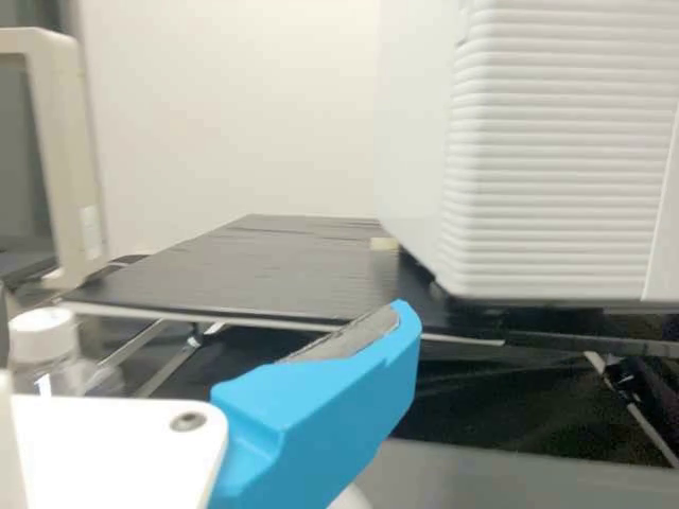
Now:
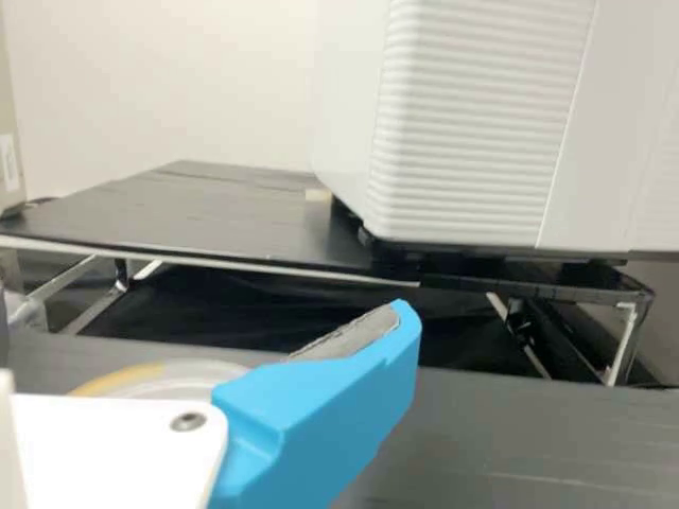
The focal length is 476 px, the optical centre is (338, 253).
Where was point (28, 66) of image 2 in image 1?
[112, 136]
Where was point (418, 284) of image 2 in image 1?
[502, 343]
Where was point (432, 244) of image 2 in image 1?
[515, 300]
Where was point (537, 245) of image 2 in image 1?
[643, 297]
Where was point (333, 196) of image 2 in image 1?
[400, 245]
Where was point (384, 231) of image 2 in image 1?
[460, 288]
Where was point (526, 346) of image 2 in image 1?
[630, 403]
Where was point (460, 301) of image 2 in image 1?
[547, 352]
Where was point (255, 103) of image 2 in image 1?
[318, 155]
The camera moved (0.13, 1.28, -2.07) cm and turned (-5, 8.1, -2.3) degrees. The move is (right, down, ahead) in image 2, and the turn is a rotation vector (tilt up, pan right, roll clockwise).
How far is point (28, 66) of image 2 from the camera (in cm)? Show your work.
Same point in image 1: (112, 136)
Lens distortion: small
Without the rotation = (112, 136) rotated by (5, -8.1, 2.3) degrees = (21, 67)
Disparity in x = 21 - 28 = -7 px, too small to triangulate
Depth by eye: about 108.6 cm
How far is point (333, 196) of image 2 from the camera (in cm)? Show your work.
Same point in image 1: (400, 245)
Lens distortion: small
Without the rotation = (400, 245) rotated by (5, -8.1, 2.3) degrees = (334, 205)
Disparity in y = 205 - 196 = 9 px, too small to triangulate
Depth by eye: about 67.1 cm
